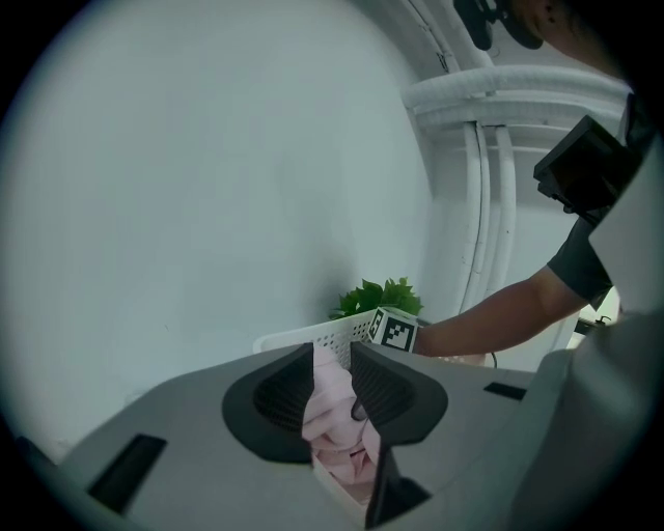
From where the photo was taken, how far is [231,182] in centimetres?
26.7

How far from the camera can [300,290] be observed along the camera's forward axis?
17.12 inches

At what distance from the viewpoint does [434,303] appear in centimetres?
104.6

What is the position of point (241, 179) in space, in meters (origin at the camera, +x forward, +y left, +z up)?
(0.278, 0.189, 0.183)

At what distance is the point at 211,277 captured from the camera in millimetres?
280

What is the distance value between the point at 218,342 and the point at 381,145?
86.0 centimetres

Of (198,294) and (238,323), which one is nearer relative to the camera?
(198,294)

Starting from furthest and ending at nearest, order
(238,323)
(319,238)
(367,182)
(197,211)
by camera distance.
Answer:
(367,182), (319,238), (238,323), (197,211)

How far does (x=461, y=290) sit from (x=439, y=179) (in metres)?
0.815

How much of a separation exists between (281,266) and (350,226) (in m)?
0.261

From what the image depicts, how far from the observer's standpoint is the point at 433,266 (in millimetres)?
1033

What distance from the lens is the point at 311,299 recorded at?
18.38 inches

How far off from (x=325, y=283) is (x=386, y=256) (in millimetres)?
352

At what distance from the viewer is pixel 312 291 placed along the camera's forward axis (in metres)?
0.464

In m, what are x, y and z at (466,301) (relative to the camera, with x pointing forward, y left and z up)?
(0.693, -0.747, -0.192)

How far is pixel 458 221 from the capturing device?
896 mm

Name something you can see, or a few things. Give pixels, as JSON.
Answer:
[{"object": "laundry", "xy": [334, 416]}]
